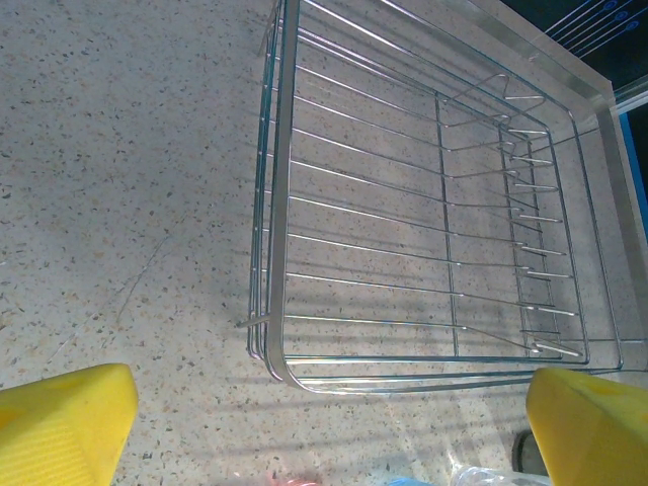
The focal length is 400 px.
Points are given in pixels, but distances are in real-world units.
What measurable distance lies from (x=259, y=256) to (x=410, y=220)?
173mm

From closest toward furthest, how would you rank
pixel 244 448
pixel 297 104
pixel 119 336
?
pixel 119 336 < pixel 244 448 < pixel 297 104

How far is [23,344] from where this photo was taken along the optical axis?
21.8 cm

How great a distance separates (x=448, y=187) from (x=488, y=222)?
71 mm

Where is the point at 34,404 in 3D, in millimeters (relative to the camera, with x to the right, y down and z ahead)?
(-52, 29, 70)

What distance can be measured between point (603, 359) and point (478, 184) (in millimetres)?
303

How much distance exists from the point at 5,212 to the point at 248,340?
0.167 m

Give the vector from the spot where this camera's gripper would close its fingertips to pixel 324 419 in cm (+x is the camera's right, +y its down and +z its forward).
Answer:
(-0.1, 10.1, 20.6)

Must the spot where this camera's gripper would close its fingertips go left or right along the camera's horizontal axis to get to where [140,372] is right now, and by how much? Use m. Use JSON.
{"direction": "left", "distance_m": 0.116}

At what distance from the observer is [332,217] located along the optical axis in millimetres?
349

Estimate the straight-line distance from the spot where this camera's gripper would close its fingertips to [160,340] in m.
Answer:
0.195

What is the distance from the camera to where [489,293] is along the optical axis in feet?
1.428

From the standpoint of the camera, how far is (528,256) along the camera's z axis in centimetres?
49.1

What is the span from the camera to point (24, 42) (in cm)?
25.4

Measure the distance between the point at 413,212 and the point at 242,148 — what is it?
18.4cm

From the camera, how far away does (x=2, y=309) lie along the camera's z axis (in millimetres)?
216

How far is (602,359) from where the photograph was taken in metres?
0.524

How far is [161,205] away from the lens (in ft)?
0.901

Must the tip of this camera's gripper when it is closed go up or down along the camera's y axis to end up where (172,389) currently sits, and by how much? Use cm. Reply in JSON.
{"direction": "down", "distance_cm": 6.0}

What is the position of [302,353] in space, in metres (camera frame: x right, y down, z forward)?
(-0.017, 0.086, 0.303)

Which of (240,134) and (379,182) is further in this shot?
(379,182)

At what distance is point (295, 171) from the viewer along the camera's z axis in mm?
340

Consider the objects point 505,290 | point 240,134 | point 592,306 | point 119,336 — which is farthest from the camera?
point 592,306

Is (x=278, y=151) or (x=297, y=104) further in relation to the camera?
(x=297, y=104)

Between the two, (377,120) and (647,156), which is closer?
(377,120)

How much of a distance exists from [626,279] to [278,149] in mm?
654

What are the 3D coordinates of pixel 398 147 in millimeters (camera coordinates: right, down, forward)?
(78, -100, 414)
